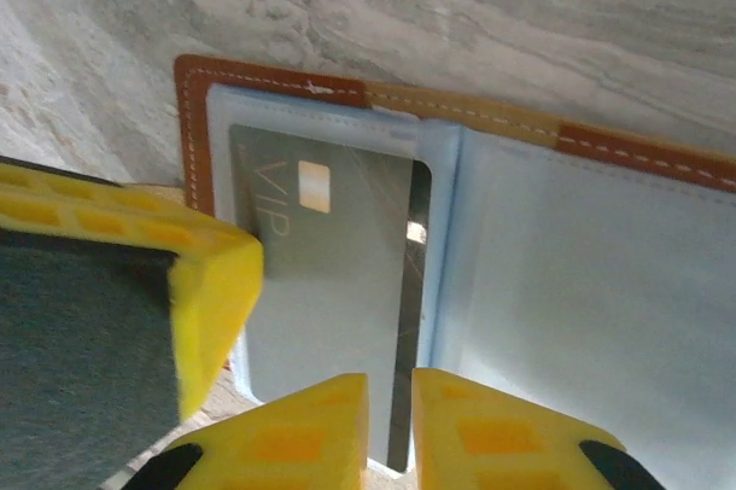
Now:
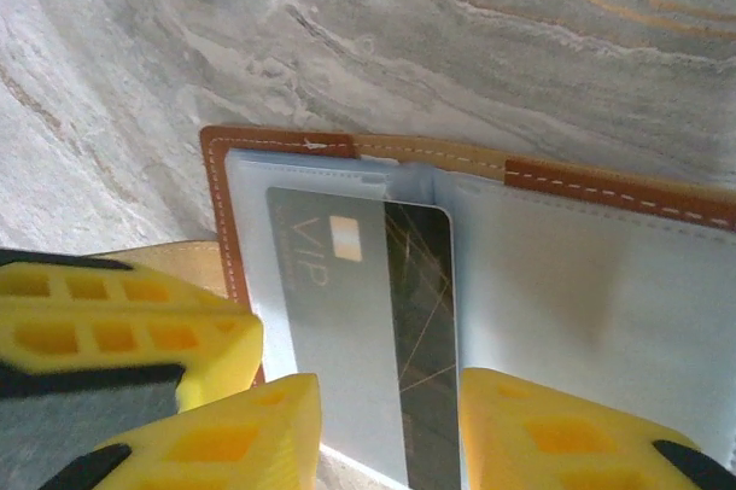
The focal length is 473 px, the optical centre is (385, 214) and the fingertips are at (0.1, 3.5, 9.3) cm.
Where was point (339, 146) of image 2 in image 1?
[349, 93]
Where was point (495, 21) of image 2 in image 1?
out of view
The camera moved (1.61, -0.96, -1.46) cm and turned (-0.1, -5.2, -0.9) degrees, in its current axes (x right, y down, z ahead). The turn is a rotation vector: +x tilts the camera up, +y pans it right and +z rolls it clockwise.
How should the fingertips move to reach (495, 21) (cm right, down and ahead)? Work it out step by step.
In image 1: out of view, so can't triangulate
Depth by eye ≈ 9.2 cm
Right of the camera = (x - centre x) * depth / focal length = (495 - 385) * 9.2 / 473 = 2.1 cm
Down from the camera = (y - centre y) * depth / focal length = (21 - 214) * 9.2 / 473 = -3.8 cm
Offset = (right, down, depth) - fingertips = (2.1, -3.8, 9.2) - (0.1, 3.5, 9.3) = (2.0, -7.3, -0.1) cm
Would closing now pinch that exact spot? no
